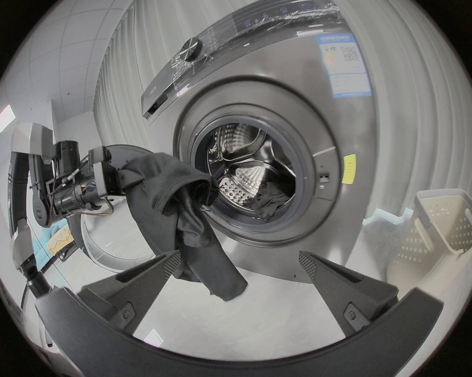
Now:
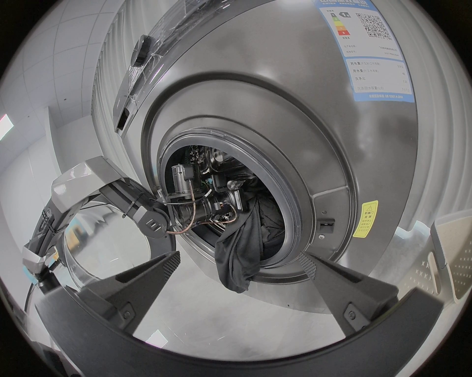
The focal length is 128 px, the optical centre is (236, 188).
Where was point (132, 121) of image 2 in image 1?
[170, 105]
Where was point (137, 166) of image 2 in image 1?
[164, 147]
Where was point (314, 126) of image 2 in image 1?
[311, 111]
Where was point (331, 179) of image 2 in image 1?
[323, 142]
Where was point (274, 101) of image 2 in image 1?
[289, 97]
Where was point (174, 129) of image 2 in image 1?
[211, 113]
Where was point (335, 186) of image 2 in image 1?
[327, 147]
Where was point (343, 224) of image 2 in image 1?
[335, 175]
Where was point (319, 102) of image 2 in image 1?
[314, 98]
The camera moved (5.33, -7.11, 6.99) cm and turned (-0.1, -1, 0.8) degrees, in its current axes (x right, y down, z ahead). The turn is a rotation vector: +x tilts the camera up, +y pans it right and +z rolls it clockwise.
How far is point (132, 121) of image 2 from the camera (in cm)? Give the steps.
In image 1: (170, 105)
Lens distortion: too large to triangulate
Depth ≈ 21.6 cm
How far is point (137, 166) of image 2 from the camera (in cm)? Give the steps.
In image 1: (164, 147)
Lens distortion: too large to triangulate
Depth ≈ 31.5 cm
